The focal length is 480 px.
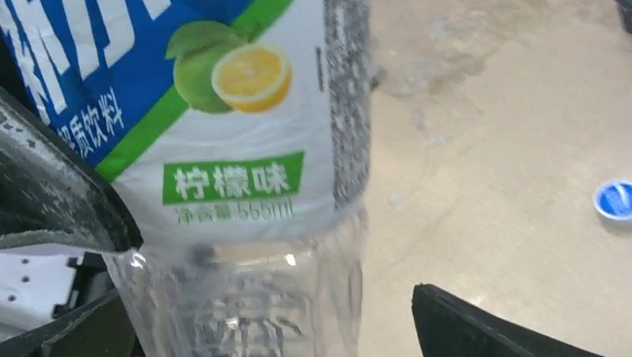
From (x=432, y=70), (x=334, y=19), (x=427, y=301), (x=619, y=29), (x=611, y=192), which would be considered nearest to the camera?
(x=334, y=19)

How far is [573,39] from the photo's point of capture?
0.43 metres

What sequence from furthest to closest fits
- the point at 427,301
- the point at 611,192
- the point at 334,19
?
1. the point at 611,192
2. the point at 427,301
3. the point at 334,19

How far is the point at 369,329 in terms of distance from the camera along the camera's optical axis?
40.2 cm

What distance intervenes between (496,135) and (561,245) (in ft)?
0.38

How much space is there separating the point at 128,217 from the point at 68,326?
0.04 metres

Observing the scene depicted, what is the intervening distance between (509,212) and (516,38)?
184mm

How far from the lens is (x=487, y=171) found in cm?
41.1

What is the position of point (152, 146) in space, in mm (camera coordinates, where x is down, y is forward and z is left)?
(-5, 78, 27)

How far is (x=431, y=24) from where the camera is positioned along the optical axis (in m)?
0.55

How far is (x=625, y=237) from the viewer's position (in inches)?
12.91

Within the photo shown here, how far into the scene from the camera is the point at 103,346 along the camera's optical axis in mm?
111

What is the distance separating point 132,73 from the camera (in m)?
0.07

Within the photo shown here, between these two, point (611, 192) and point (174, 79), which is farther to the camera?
point (611, 192)

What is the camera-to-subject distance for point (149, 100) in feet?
0.24

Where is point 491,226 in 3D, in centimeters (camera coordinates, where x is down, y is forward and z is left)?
(3.7, 38.6, -13.7)

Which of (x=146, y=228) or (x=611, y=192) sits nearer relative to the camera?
(x=146, y=228)

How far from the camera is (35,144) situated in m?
0.07

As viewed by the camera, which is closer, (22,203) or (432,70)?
(22,203)

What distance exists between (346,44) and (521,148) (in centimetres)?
36.7

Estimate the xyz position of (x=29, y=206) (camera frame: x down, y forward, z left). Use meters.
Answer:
(0.005, 0.089, 0.056)

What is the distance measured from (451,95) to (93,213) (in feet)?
1.45
